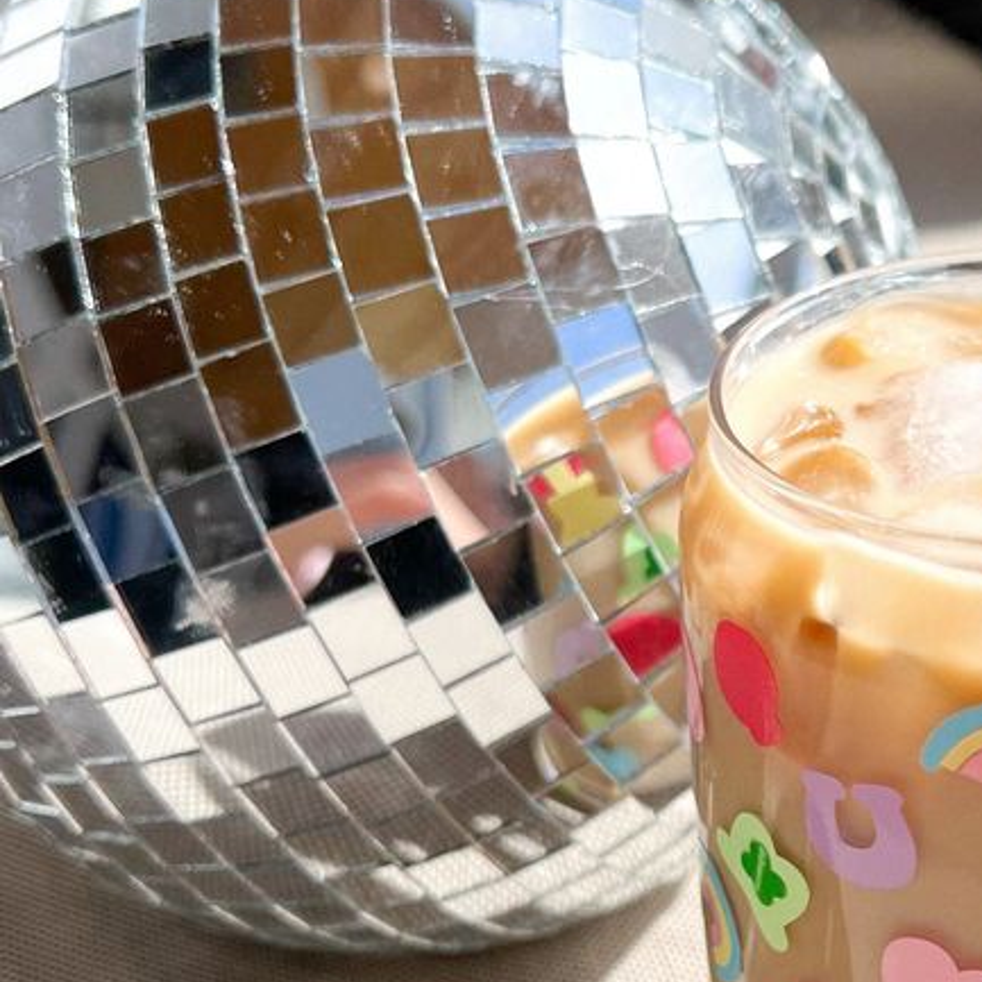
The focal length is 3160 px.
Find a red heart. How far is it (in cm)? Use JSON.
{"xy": [747, 681], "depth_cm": 32.1}
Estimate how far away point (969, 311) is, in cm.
36.2
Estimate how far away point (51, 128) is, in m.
0.367
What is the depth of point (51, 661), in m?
0.368
